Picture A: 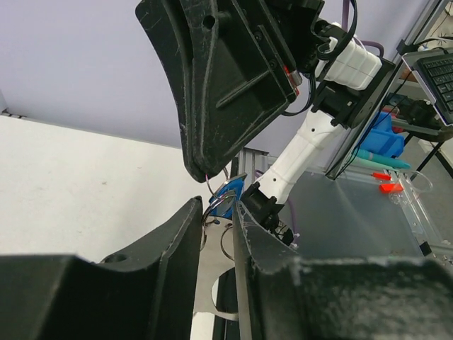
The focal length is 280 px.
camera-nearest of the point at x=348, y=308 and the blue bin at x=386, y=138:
The point at x=348, y=308
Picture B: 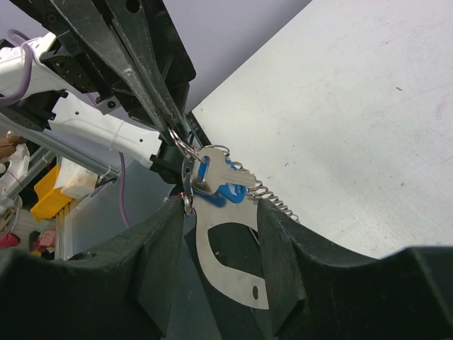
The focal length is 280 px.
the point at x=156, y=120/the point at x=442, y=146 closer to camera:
The point at x=156, y=120
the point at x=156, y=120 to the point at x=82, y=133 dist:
42.3 cm
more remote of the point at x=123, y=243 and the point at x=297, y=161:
The point at x=297, y=161
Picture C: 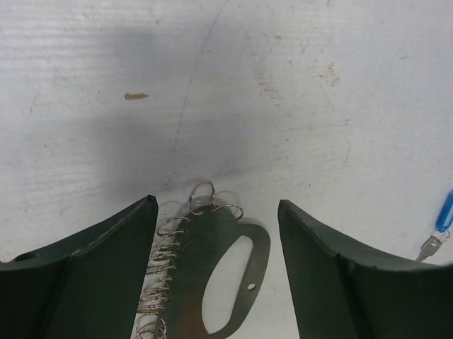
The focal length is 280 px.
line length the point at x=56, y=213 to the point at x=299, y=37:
18.3 cm
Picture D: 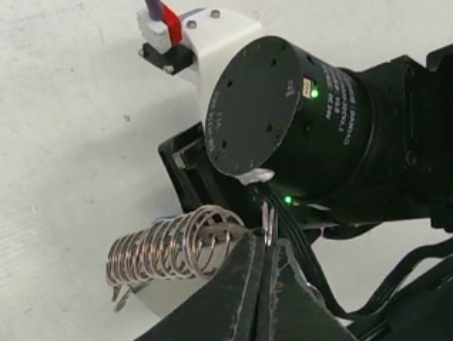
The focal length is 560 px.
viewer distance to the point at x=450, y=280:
49.8 cm
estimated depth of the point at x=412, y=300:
47.9 cm
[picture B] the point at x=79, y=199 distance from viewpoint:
95.1 cm
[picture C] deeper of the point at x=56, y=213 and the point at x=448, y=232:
The point at x=448, y=232
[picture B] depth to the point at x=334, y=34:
64.2 cm
